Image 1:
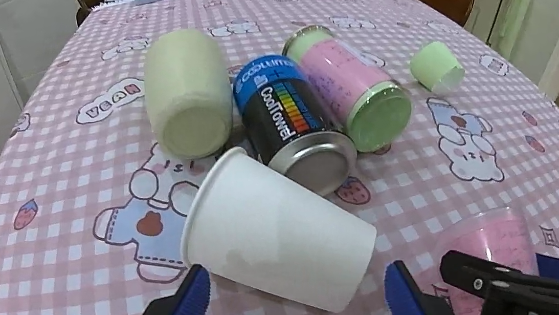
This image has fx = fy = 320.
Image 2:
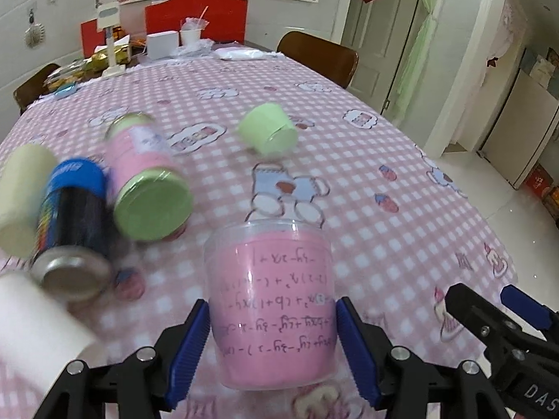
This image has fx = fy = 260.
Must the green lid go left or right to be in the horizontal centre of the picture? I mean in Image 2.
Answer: Right.
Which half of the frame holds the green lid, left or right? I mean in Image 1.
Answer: Right.
